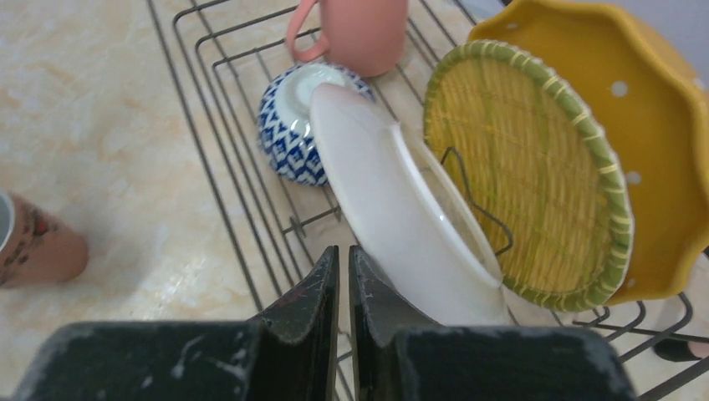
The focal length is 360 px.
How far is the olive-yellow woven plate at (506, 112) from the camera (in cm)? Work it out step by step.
Actual span ~ 15.7 cm
Edge pixels: (464, 44), (605, 300)
Span in the image = sqrt((605 - 464)**2 + (300 - 44)**2) = 292 px
Depth = focal length * actual span / span in the image = 360 * 15.7 / 292 = 19.4 cm
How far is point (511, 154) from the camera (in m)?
0.226
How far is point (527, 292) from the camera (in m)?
0.250
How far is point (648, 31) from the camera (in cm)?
15.3
